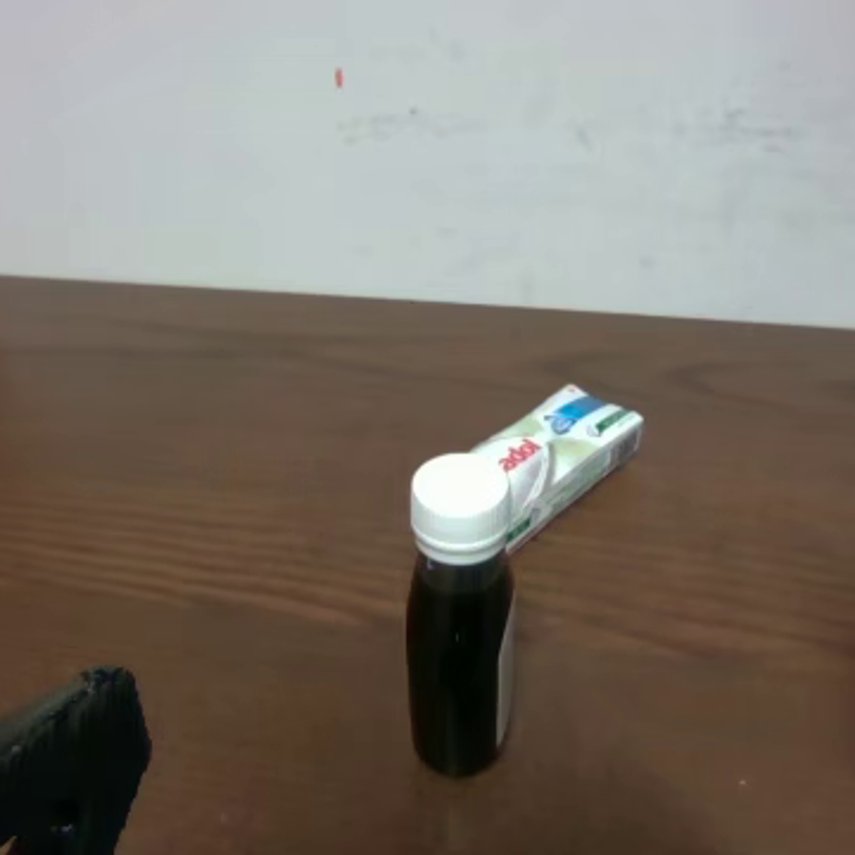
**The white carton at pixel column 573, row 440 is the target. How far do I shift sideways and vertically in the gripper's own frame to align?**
Right by 1.7 in; down by 4.4 in.

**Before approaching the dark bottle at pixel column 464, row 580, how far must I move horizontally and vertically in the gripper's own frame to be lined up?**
Left by 0.3 in; down by 2.8 in.

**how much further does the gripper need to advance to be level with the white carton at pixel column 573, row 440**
11.5 in.

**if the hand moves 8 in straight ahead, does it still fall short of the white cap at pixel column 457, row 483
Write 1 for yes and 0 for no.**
0

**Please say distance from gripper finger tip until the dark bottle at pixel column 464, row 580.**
5.5 in.

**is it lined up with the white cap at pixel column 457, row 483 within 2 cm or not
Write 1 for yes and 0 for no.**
0

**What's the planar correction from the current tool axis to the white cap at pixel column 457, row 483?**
Left by 0.4 in; down by 1.7 in.

